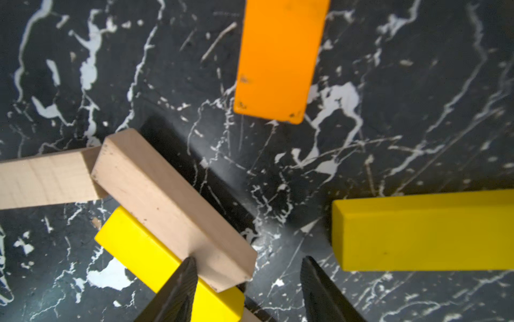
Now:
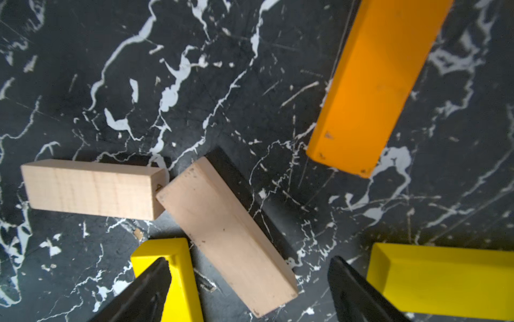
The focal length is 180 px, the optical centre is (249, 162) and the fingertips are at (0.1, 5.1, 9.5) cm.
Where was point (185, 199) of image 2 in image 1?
[113, 178]
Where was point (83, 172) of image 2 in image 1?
[21, 163]
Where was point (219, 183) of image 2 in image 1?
[149, 156]
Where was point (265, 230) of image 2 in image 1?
[213, 202]
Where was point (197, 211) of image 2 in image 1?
[129, 190]
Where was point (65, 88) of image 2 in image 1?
out of view
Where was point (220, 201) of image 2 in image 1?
[144, 178]
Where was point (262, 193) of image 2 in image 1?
[203, 162]
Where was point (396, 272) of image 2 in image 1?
[354, 229]
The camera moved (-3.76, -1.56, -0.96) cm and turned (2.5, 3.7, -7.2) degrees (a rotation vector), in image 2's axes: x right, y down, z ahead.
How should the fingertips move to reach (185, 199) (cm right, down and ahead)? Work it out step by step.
In image 1: (113, 178)
Lens distortion: small
Without the rotation = (113, 178) rotated by (-2.5, -3.7, 7.2) degrees = (92, 168)
Disparity in x = 92 - 185 = -93 px
Pixels from centre = 92 - 249 = -157 px
Depth = (focal length * move right - pixels from centre * move ahead) / disparity = (180 * (-3.76) - (-157) * (-0.96)) / (-93) = (-676.8 - 150.72) / (-93) = -827.52 / (-93) = 8.9 cm
Right of the camera = (x - centre x) * depth / focal length = (185 - 249) * 8.9 / 180 = -3.2 cm
Down from the camera = (y - centre y) * depth / focal length = (199 - 162) * 8.9 / 180 = 1.8 cm
From the fingertips = (right, down, depth) - fingertips = (-3.2, 1.8, 8.9) - (0.1, 5.1, 9.5) = (-3.3, -3.3, -0.6) cm
Is that point where the fingertips would close? no
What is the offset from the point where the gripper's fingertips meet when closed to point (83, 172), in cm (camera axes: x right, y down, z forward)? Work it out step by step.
In image 1: (21, 163)
Lens distortion: small
Without the rotation = (21, 163) rotated by (-2.5, -3.7, 7.2) degrees = (-10, 139)
Disparity in x = -10 - 83 = -93 px
Pixels from centre = -10 - 249 = -259 px
Depth = (focal length * move right - pixels from centre * move ahead) / disparity = (180 * (-3.76) - (-259) * (-0.96)) / (-93) = (-676.8 - 248.64) / (-93) = -925.44 / (-93) = 10.0 cm
Right of the camera = (x - centre x) * depth / focal length = (83 - 249) * 10.0 / 180 = -9.2 cm
Down from the camera = (y - centre y) * depth / focal length = (172 - 162) * 10.0 / 180 = 0.6 cm
From the fingertips = (right, down, depth) - fingertips = (-9.2, 0.6, 10.0) - (0.1, 5.1, 9.5) = (-9.3, -4.5, 0.5) cm
Is that point where the fingertips would close? no
